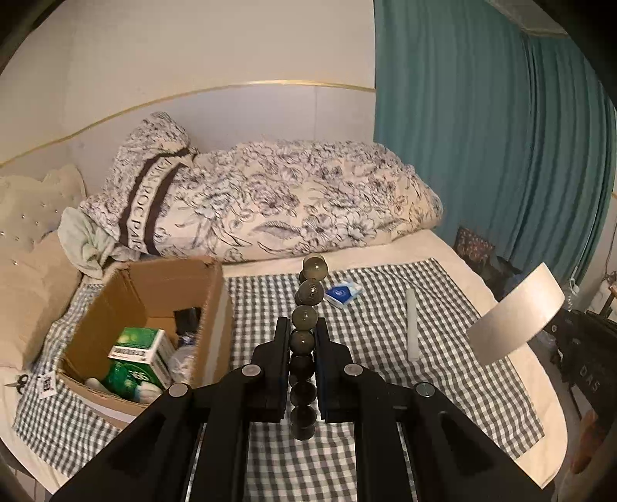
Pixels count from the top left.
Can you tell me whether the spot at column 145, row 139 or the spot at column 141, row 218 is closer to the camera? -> the spot at column 141, row 218
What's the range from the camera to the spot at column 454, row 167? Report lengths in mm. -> about 1308 millimetres
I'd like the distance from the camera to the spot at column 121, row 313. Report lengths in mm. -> about 359 millimetres
